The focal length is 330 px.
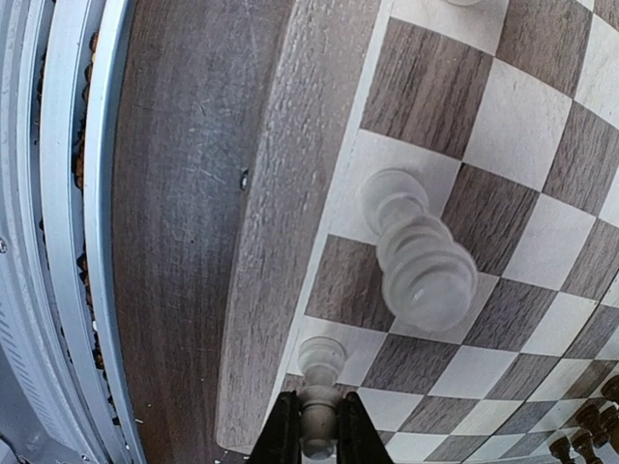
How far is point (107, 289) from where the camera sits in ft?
0.458

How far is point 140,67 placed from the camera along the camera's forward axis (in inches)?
3.83

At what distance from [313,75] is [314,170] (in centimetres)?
2.5

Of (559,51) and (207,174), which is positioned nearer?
(559,51)

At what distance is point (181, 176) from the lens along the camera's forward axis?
11.4cm

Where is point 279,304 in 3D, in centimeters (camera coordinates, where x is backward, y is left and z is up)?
(-10.4, 1.1, -2.4)

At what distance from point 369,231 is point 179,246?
7.8cm

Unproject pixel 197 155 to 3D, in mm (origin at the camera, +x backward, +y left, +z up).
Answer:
(-110, 42, 27)

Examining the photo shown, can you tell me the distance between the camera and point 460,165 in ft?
0.271

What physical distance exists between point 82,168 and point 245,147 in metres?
0.077

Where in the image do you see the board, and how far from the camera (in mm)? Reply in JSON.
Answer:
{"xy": [276, 194], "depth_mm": 89}

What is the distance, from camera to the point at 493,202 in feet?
0.282

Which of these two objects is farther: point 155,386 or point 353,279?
point 155,386

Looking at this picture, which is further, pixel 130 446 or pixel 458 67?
pixel 130 446

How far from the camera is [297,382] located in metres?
0.120

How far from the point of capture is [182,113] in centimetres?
10.4

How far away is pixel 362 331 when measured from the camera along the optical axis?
0.107 m

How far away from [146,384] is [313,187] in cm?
16.8
